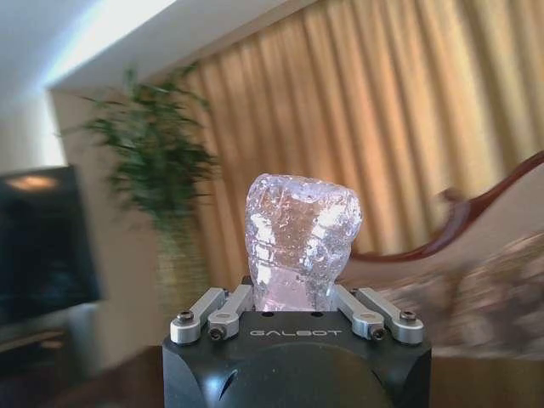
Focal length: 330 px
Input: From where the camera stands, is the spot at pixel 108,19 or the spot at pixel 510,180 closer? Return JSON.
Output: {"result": "spot at pixel 510,180"}
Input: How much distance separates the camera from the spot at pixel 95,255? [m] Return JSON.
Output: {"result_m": 2.25}
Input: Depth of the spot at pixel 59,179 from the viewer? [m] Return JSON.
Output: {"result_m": 2.19}
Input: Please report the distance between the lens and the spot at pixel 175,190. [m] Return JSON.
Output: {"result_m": 1.94}
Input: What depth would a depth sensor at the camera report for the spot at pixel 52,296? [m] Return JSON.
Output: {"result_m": 2.10}
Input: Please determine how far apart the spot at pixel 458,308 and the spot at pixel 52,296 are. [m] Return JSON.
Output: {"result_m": 2.28}
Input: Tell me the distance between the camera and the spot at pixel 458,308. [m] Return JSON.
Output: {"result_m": 1.28}
